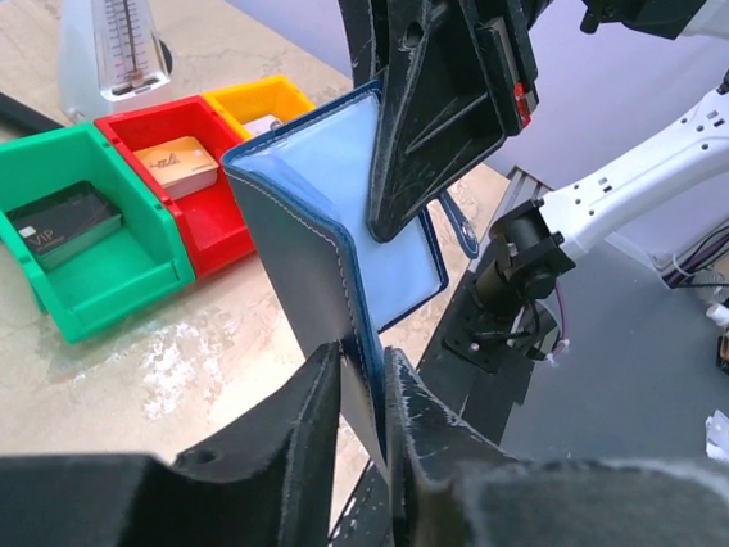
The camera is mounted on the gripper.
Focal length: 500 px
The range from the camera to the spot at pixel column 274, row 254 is 175 mm.
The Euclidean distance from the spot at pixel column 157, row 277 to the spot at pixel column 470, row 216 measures 440 mm.
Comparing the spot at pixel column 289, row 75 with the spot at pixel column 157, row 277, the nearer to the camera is the spot at pixel column 157, row 277.
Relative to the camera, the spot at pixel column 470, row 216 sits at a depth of 724 mm.
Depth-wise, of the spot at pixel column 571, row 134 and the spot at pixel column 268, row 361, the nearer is the spot at pixel column 268, row 361.
